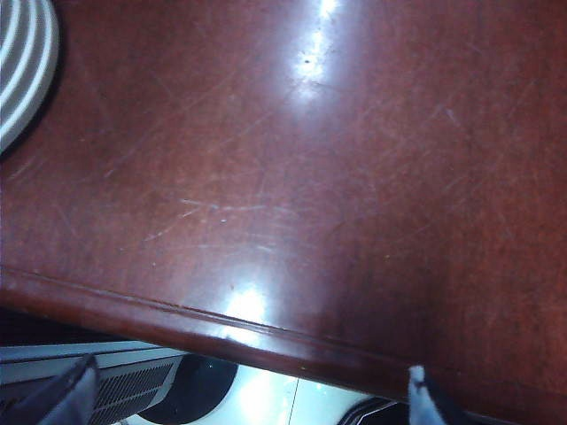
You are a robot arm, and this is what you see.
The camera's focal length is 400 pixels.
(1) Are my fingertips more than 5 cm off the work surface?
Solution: Yes.
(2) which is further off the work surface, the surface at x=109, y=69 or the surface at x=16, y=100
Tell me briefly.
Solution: The surface at x=16, y=100 is higher.
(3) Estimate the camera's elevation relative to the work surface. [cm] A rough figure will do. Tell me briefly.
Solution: It's 19 cm up.
